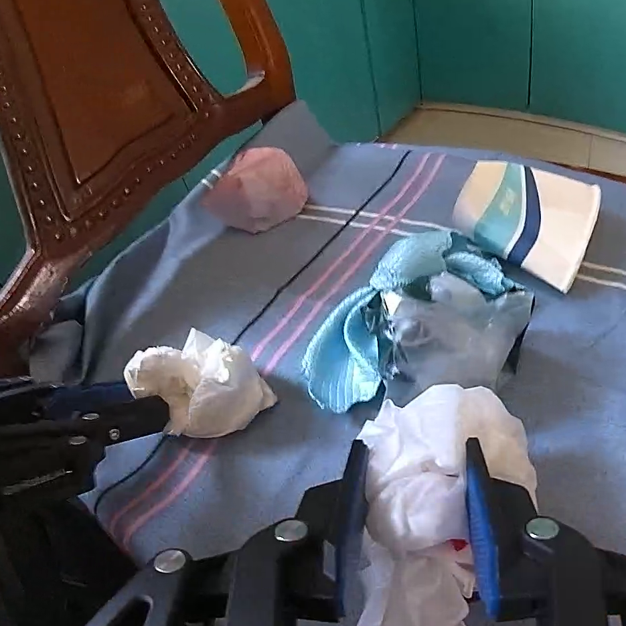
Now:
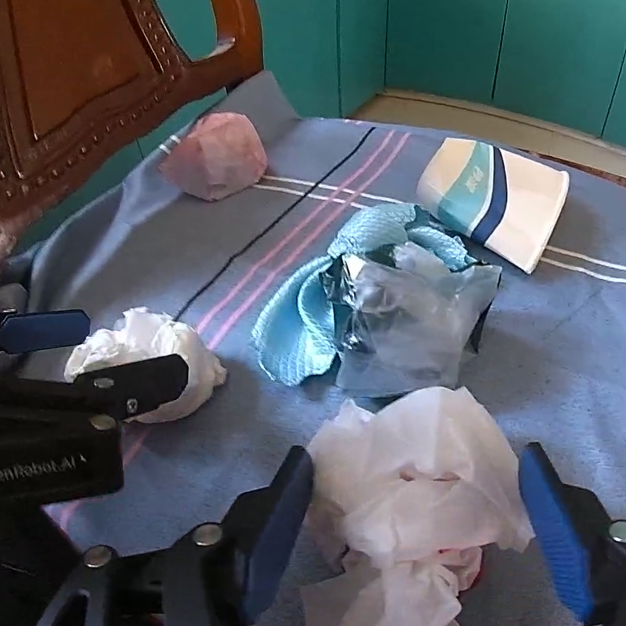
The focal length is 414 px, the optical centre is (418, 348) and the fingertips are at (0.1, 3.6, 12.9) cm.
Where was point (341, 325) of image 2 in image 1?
[383, 356]
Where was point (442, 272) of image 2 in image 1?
[476, 302]
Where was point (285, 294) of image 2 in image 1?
[331, 325]
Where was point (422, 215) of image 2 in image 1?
[459, 241]
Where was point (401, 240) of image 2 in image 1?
[437, 269]
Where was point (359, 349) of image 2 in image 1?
[401, 378]
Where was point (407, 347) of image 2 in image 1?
[444, 375]
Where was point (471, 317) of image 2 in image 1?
[505, 344]
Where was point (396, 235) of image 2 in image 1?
[432, 265]
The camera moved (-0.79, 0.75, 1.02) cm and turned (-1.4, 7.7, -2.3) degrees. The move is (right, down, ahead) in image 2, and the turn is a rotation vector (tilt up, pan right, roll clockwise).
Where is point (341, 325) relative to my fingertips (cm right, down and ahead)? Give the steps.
In image 1: (383, 356)
Lens distortion: small
Corrected for the turn = (383, 356) rotated by (1.4, -7.7, 2.3) degrees = (326, 343)
Disparity in y = 343 - 325 = 18 px
Pixels from centre = 343 - 348 = -5 px
Depth = (focal length * move down - pixels from centre * move ahead) / disparity = (414 * 0.75 - (-5) * 1.02) / 18 = (310.5 - (-5.1)) / 18 = 315.6 / 18 = 17.5 cm
Right of the camera = (x - centre x) * depth / focal length = (341 - 418) * 17.5 / 414 = -3.3 cm
Down from the camera = (y - centre y) * depth / focal length = (325 - 348) * 17.5 / 414 = -1.0 cm
Offset = (right, down, depth) - fingertips = (-3.3, -1.0, 17.5) - (0.1, 3.6, 12.9) = (-3.4, -4.6, 4.6) cm
Between the fingers? no
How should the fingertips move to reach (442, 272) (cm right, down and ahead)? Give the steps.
In image 1: (476, 302)
Lens distortion: small
Corrected for the turn = (476, 302) rotated by (1.4, -7.7, 2.3) degrees = (422, 293)
Disparity in y = 293 - 272 = 21 px
Pixels from centre = 293 - 348 = -55 px
Depth = (focal length * move down - pixels from centre * move ahead) / disparity = (414 * 0.75 - (-55) * 1.02) / 21 = (310.5 - (-56.1)) / 21 = 366.6 / 21 = 17.5 cm
Right of the camera = (x - centre x) * depth / focal length = (442 - 418) * 17.5 / 414 = 1.0 cm
Down from the camera = (y - centre y) * depth / focal length = (272 - 348) * 17.5 / 414 = -3.2 cm
Offset = (right, down, depth) - fingertips = (1.0, -3.2, 17.5) - (0.1, 3.6, 12.9) = (0.9, -6.8, 4.6) cm
Between the fingers? no
